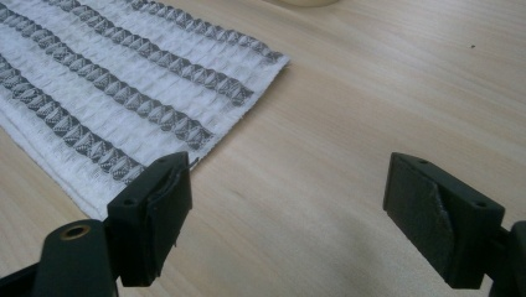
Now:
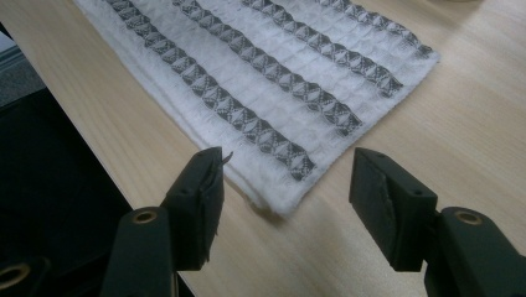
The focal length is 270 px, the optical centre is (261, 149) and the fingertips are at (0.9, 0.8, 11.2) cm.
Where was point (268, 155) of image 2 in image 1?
[119, 182]
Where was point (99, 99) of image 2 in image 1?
out of view
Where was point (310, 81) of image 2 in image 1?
[167, 103]
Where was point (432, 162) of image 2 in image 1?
[282, 160]
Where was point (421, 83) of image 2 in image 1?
[271, 87]
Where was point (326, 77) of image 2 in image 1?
[183, 97]
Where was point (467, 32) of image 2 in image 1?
[325, 33]
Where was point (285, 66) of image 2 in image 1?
[146, 94]
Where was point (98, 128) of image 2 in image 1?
out of view
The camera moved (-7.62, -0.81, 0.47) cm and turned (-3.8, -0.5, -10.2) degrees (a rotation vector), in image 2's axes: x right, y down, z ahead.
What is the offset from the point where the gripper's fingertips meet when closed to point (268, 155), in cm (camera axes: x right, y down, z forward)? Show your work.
Same point in image 1: (119, 182)
Lens distortion: small
Corrected for the turn = (119, 182) rotated by (3.8, 0.5, 10.2) degrees = (120, 139)
Parallax in x = 120 - 268 = -148 px
Pixels from centre = 120 - 261 = -141 px
Depth = (focal length * move right - pixels from centre * move ahead) / parallax = (270 * (-7.62) - (-141) * 0.47) / (-148) = (-2057.4 - (-66.27)) / (-148) = -1991.13 / (-148) = 13.5 cm
Right of the camera = (x - centre x) * depth / focal length = (268 - 261) * 13.5 / 270 = 0.3 cm
Down from the camera = (y - centre y) * depth / focal length = (155 - 149) * 13.5 / 270 = 0.3 cm
Offset = (right, down, depth) - fingertips = (0.3, 0.3, 13.5) - (0.9, 0.8, 11.2) = (-0.6, -0.5, 2.3) cm
Between the fingers? no
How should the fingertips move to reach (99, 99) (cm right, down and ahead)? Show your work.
Same point in image 1: out of view, so can't triangulate
Depth by eye ≈ 15.1 cm
Right of the camera = (x - centre x) * depth / focal length = (99 - 261) * 15.1 / 270 = -9.1 cm
Down from the camera = (y - centre y) * depth / focal length = (99 - 149) * 15.1 / 270 = -2.8 cm
Offset = (right, down, depth) - fingertips = (-9.1, -2.8, 15.1) - (0.9, 0.8, 11.2) = (-10.0, -3.6, 3.9) cm
Between the fingers? no
